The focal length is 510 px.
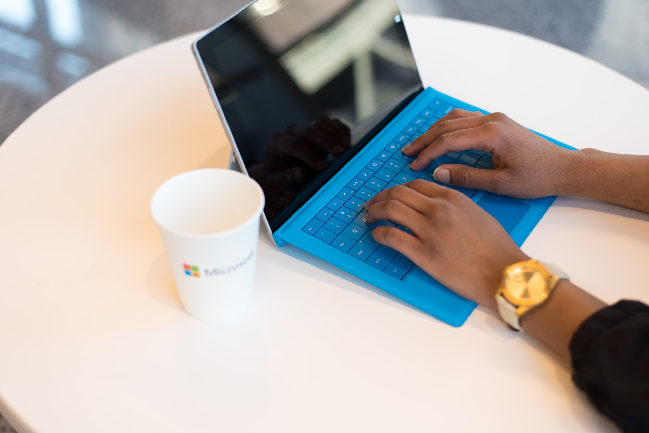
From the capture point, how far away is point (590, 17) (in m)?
2.47

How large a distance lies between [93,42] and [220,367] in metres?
2.08

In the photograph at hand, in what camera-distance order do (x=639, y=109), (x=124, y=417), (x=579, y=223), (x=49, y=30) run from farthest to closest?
(x=49, y=30), (x=639, y=109), (x=579, y=223), (x=124, y=417)

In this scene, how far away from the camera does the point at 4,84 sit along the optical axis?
6.61 ft

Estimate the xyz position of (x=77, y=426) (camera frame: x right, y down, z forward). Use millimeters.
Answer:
(-244, 208, 507)

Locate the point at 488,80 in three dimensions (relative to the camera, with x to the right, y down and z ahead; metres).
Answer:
(0.33, -0.27, 1.02)

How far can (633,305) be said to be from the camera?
55 cm

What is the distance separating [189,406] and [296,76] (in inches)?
19.1

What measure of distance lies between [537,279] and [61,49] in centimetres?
222

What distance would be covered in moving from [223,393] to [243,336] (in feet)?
0.24

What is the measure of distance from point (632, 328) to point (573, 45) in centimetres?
213

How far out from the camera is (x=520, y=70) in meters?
1.04

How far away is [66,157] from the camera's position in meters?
0.81

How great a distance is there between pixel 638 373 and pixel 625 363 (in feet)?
0.05

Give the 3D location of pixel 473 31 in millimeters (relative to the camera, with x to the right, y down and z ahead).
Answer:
(329, -410, 1136)

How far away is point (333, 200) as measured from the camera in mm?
741

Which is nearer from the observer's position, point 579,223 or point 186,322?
point 186,322

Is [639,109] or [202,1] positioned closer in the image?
[639,109]

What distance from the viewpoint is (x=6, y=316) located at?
0.60 m

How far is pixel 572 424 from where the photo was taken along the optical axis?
0.53m

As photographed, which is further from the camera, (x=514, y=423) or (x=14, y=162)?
(x=14, y=162)

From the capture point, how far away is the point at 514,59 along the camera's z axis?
106cm

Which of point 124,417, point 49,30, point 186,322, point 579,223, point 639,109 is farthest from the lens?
point 49,30
